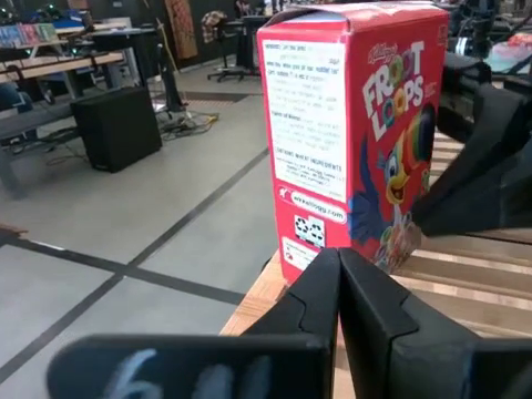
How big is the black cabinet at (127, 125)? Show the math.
Physical span ~ 61.4 cm
Edge pixels: (82, 140), (155, 117)
Apparent span = sqrt((155 - 82)**2 + (140 - 117)**2) = 77 px
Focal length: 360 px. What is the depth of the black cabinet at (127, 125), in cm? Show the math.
Depth = focal length * physical span / apparent span = 360 * 61.4 / 77 = 287.1 cm
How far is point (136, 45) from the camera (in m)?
3.52
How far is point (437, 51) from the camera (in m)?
0.15
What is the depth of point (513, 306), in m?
0.17
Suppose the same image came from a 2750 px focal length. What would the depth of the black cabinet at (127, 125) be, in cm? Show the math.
Depth = focal length * physical span / apparent span = 2750 * 61.4 / 77 = 2192.9 cm
